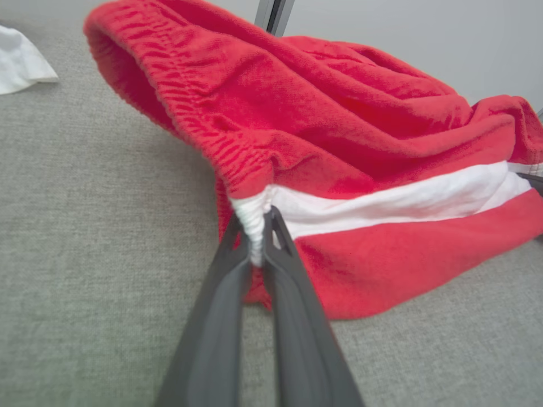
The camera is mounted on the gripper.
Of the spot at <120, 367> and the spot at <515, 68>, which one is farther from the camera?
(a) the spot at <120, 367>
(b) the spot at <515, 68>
b
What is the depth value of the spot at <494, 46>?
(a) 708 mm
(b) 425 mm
a
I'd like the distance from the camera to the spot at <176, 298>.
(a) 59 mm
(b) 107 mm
b
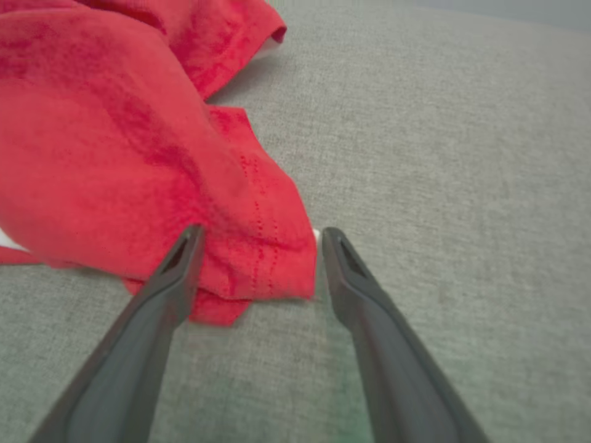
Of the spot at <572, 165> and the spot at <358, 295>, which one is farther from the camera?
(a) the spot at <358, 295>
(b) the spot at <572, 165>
b
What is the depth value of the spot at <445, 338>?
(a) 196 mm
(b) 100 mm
b
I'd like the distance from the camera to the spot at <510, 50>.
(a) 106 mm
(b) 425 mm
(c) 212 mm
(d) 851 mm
c
